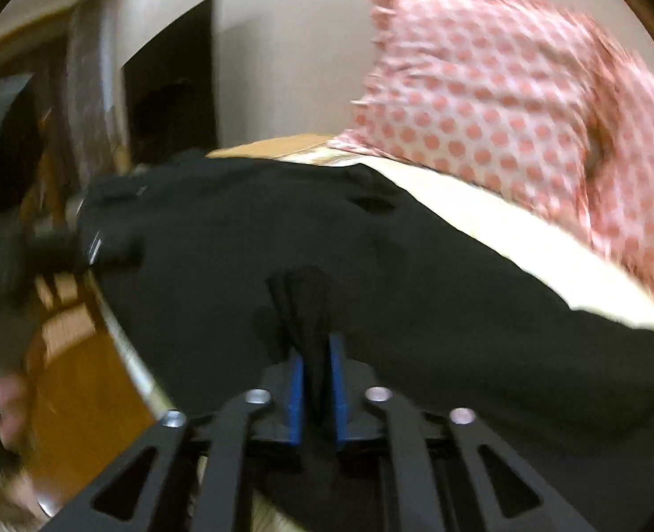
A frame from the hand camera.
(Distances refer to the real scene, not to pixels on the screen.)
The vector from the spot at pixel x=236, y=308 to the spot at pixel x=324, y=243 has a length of 75 millimeters.
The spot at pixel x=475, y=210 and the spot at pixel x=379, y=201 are 142 millimeters apart.
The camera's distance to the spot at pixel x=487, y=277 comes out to 159 millimeters.
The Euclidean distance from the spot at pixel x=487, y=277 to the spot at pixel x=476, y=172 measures 295 millimeters.
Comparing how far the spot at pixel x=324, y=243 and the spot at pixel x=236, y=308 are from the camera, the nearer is the spot at pixel x=236, y=308.
